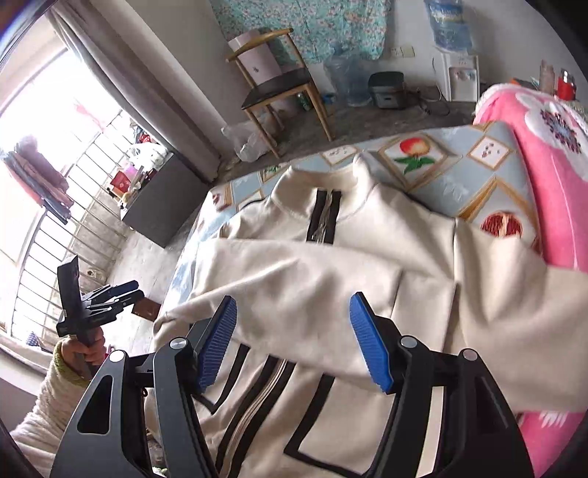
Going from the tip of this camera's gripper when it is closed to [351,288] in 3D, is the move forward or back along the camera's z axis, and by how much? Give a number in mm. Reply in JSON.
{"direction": "forward", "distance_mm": 142}

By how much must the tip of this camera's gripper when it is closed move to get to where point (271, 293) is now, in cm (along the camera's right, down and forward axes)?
(-2.8, 3.3, 18.1)

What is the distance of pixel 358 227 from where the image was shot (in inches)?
11.68

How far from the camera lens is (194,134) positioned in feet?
4.693

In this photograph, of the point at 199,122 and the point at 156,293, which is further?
the point at 199,122

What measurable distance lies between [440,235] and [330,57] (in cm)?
154.8

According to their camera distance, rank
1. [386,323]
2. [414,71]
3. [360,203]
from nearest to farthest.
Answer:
[386,323]
[360,203]
[414,71]

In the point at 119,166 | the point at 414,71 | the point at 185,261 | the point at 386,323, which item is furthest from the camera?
the point at 119,166

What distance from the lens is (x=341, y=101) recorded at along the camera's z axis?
1.411 metres

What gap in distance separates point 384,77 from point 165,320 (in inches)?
64.44

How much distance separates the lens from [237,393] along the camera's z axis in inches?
10.09

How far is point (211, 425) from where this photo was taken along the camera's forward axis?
0.233 metres

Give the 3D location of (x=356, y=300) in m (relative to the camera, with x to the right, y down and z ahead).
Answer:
(0.033, 0.028, 0.108)

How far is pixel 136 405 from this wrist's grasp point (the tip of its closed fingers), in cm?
9.9

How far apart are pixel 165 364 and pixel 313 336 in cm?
22.3

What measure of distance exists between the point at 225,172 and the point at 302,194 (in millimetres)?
1374

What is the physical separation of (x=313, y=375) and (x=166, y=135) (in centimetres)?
155.4

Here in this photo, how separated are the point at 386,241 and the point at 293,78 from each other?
1.187 metres

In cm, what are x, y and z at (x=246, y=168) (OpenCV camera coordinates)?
(-30.0, -50.7, 145.3)

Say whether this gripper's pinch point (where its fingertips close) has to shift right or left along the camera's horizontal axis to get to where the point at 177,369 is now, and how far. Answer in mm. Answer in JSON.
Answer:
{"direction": "left", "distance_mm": 40}

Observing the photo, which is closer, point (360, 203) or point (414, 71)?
point (360, 203)

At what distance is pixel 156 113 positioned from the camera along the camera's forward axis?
1.107 meters

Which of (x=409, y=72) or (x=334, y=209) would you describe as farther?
(x=409, y=72)

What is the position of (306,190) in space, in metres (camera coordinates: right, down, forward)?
(0.026, -0.088, 0.365)

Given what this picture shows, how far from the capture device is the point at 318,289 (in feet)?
0.934

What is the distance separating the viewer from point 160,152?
1.227 meters

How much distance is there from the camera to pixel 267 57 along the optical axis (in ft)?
3.965
